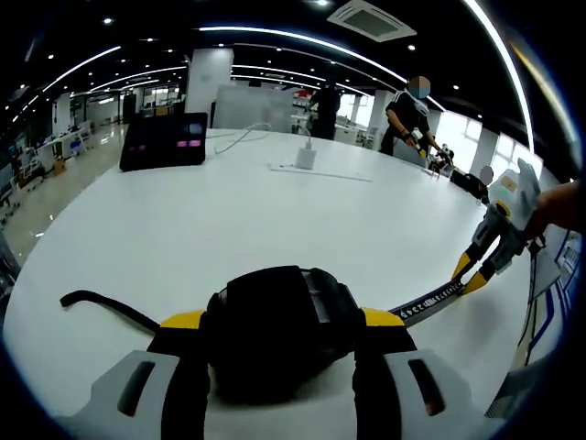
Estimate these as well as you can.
Give the depth of pixel 214,135 relative to the camera. In metres, please. 0.724
Give the depth of pixel 314,85 relative to the camera. In metres, please. 5.024
Give the depth of the tape measure case seen at 279,345 relative to the camera. In metres, please. 0.066
Give the depth of pixel 452,204 relative to the camera. In metres, please. 0.591
Give the depth of pixel 248,148 relative to the camera. In metres, please. 0.587
Give the depth of pixel 151,297 relative to the camera. In metres, please. 0.138
Give the depth of pixel 164,217 relative to the camera. In metres, please. 0.235
Please compute the straight-line distance between pixel 214,135 and the tape measure case seen at 279,345. In metres, please. 0.840
